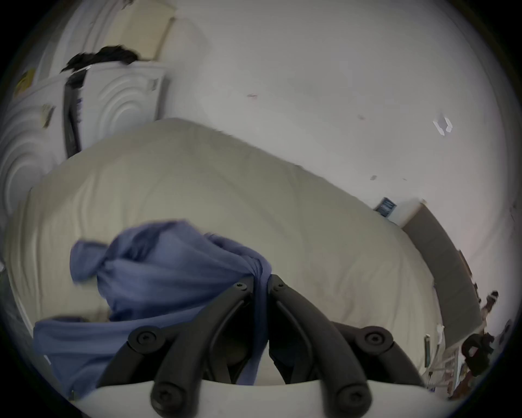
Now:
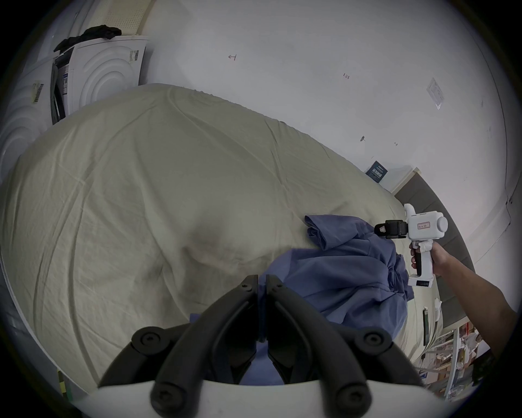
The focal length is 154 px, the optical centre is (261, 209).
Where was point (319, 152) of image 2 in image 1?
[336, 200]
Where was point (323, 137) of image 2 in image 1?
[337, 178]
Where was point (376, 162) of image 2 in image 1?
[385, 198]
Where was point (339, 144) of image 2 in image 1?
[351, 184]
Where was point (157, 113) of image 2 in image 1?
[184, 166]
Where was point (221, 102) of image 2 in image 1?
[241, 146]
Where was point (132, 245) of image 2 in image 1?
hidden
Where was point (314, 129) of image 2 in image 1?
[328, 171]
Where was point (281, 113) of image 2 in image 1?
[297, 156]
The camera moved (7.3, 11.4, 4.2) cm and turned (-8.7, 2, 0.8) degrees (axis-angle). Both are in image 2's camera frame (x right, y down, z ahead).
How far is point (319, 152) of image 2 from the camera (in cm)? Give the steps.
Match in image 1: (336, 200)
Lens distortion: too large to triangulate
Estimated depth ≈ 67.7 cm
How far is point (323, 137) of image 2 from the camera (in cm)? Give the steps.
Match in image 1: (337, 178)
Lens distortion: too large to triangulate
Estimated depth ≈ 90.4 cm
